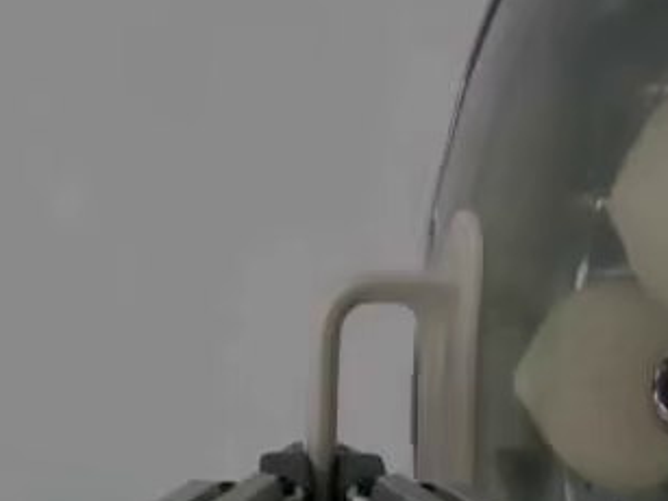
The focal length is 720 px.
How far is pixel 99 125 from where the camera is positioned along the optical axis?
0.548m

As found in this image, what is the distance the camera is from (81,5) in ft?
1.809

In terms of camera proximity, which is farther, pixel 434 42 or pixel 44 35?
pixel 434 42

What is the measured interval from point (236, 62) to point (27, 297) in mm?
245

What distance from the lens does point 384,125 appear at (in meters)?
0.594

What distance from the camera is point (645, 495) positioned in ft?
0.862

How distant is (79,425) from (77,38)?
29.8cm

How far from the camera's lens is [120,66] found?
1.819 feet

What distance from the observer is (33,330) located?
52.6 cm

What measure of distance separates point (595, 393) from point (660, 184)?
0.086 metres

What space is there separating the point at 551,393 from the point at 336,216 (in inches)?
12.84

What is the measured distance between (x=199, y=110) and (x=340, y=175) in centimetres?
12.3

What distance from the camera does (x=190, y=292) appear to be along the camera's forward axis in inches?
21.66

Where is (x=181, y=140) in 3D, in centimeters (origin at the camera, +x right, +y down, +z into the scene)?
(-12.0, -8.6, 56.0)

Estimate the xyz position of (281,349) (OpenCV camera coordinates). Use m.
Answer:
(-0.042, 0.078, 0.559)

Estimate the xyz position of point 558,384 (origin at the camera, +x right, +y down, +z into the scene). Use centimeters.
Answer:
(8.3, 5.0, 27.1)

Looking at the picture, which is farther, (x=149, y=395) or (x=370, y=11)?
(x=370, y=11)

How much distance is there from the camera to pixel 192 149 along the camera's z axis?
561 mm

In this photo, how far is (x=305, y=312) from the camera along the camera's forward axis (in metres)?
0.566

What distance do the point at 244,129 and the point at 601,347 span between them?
0.375m
